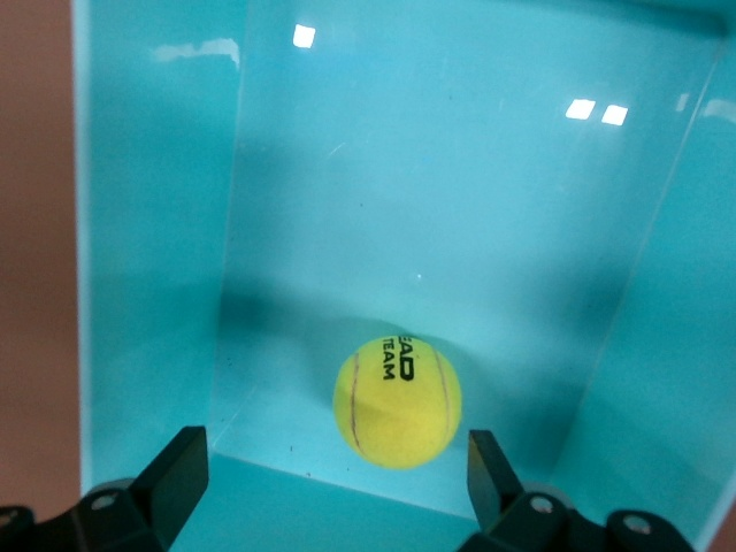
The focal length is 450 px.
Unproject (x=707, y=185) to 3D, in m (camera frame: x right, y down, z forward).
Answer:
(0.142, -0.039, 0.186)

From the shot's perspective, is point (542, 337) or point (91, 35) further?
point (542, 337)

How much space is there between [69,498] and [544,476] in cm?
32.9

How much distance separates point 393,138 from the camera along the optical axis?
0.718ft

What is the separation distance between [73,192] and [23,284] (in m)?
0.072

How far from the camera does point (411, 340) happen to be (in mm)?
224

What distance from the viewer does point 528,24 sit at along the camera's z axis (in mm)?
198

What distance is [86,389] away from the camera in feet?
0.558

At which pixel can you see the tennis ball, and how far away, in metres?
(397,403), 0.199 metres

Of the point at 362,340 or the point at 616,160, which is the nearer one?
the point at 616,160

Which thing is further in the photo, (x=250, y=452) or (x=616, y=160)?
(x=250, y=452)

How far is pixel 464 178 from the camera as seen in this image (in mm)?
221

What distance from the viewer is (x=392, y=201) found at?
9.00 inches

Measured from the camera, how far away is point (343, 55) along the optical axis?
21.0cm

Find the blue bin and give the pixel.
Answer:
[150,230]

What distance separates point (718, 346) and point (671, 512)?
66 millimetres

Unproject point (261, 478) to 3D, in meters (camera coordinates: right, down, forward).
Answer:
(-0.069, 0.128, 0.282)

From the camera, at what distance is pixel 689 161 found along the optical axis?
0.657ft

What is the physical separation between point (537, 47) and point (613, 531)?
0.630 feet
